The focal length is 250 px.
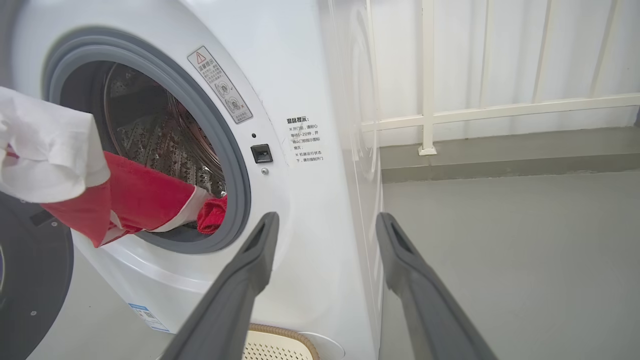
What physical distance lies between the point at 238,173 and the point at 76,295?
3.621 feet

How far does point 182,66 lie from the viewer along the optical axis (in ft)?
0.860

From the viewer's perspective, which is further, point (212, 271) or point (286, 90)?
point (212, 271)

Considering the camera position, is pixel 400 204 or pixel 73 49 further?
pixel 400 204

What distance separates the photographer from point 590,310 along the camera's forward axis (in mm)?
501

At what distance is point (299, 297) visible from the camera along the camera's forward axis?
15.74 inches

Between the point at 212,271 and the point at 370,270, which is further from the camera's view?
the point at 212,271

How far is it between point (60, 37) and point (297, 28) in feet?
1.044

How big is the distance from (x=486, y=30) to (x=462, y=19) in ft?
0.467

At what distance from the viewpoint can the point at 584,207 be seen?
76.6 cm

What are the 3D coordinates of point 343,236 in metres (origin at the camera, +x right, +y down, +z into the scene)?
(0.030, 0.049, 0.308)

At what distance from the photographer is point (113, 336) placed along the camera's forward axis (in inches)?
27.74

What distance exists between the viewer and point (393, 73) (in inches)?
45.26

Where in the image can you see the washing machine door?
(30, 290)

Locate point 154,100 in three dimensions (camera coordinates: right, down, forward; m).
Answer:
(-0.448, -0.262, 0.650)

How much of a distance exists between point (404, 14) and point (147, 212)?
1.220 m

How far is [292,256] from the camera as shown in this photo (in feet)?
1.148

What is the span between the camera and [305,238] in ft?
1.065
